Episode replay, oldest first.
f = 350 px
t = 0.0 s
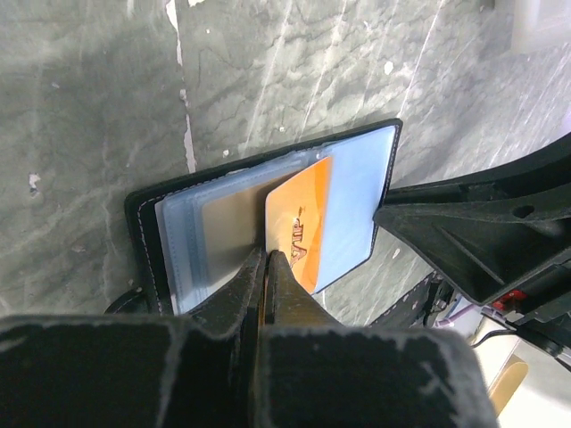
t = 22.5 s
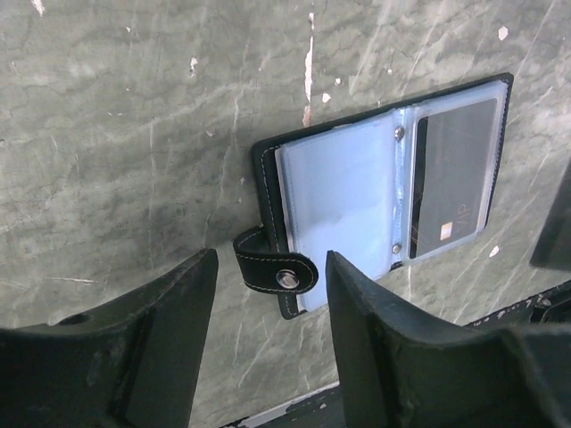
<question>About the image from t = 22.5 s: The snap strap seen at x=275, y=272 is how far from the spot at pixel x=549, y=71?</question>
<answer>~8.4 inches</answer>
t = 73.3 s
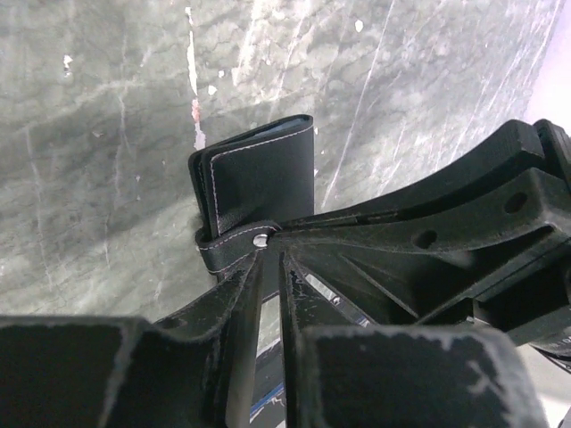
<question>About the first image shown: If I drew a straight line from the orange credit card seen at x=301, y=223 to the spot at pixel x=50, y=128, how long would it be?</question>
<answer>~4.2 inches</answer>
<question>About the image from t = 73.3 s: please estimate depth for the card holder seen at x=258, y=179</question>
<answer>~7.0 inches</answer>
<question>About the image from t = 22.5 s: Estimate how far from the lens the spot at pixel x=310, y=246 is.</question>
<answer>~6.8 inches</answer>
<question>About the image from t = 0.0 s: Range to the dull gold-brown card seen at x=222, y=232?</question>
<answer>~5.5 inches</answer>
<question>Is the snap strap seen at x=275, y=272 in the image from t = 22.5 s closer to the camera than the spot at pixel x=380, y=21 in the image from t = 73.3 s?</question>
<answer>Yes</answer>
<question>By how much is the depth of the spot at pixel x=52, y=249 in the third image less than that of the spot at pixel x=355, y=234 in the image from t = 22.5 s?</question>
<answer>1.8 inches</answer>
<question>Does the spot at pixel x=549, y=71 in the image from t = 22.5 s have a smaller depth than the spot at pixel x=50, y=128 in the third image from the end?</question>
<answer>No</answer>
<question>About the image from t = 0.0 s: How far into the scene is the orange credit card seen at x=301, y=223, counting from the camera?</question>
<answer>~6.6 inches</answer>
